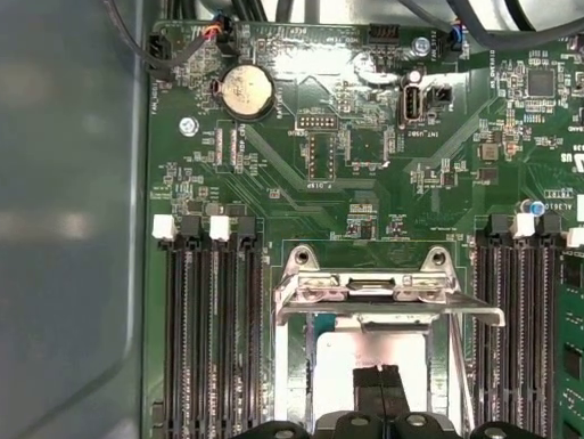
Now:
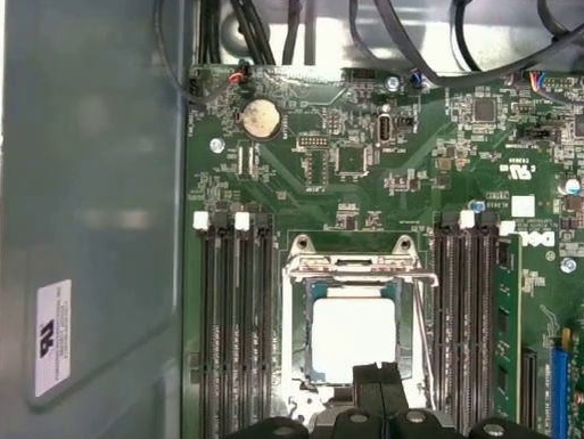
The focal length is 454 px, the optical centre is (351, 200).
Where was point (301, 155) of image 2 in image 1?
[300, 140]
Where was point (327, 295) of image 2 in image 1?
[335, 327]
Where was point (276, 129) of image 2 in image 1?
[267, 105]
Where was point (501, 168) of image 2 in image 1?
[563, 157]
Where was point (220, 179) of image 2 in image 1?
[192, 172]
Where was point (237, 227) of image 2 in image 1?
[213, 236]
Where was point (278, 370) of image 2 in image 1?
hidden
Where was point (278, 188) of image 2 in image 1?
[269, 184]
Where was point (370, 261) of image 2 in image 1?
[392, 281]
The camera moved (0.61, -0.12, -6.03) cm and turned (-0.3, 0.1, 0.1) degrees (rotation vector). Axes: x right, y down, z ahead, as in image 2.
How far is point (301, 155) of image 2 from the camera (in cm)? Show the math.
Same point in image 1: (300, 140)
Lens distortion: small
Without the rotation = (300, 140) rotated by (0.3, -0.1, -0.1) degrees = (299, 138)
Parallax in y = 138 - 155 = -17 px
Pixels from centre = 138 - 200 = -62 px
Depth = (focal length · move down - pixels from centre · move ahead) / parallax = (454 · (-0.12) - (-62) · (-6.03)) / (-17) = (-54.48 - 373.86) / (-17) = -428.34 / (-17) = 25.2 cm
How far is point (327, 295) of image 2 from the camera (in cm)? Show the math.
Same point in image 1: (335, 327)
Lens distortion: small
Without the rotation = (335, 327) rotated by (0.3, -0.1, -0.1) degrees = (334, 324)
Parallax in y = 324 - 295 = 29 px
Pixels from centre = 324 - 200 = 124 px
Depth = (focal length · move down - pixels from centre · move ahead) / parallax = (454 · (-0.12) - 124 · (-6.03)) / 29 = (-54.48 - (-747.72)) / 29 = 693.24 / 29 = 23.9 cm
